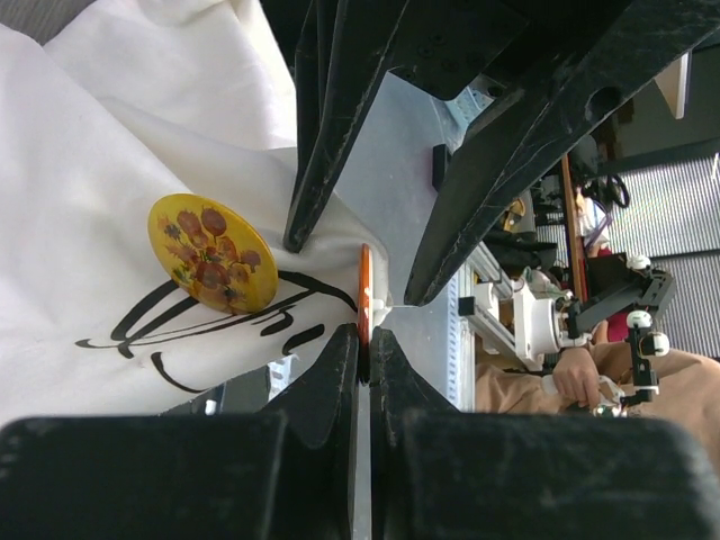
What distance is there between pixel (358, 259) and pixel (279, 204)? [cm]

3.3 cm.

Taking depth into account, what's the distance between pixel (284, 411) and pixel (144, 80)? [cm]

26.8 cm.

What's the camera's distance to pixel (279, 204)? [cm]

16.1 cm.

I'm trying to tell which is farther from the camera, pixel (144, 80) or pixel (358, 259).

Pixel (144, 80).

